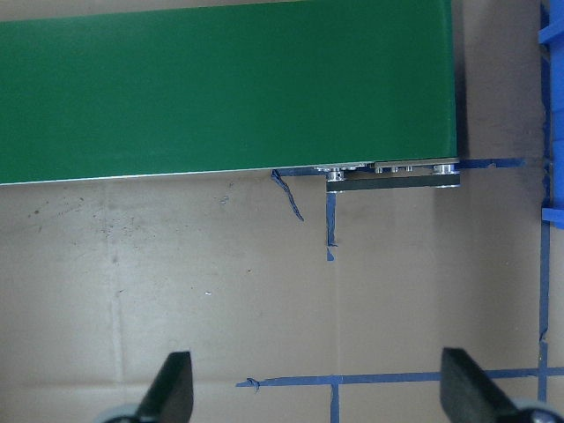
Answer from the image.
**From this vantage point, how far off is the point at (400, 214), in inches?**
Roughly 18 inches.

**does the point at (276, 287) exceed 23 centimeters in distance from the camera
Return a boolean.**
True

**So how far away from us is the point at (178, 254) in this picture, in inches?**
Roughly 18 inches.

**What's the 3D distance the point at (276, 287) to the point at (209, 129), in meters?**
Roughly 0.19 meters.

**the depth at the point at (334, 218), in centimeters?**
Roughly 46 centimeters.

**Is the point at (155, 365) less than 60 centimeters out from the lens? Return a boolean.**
True

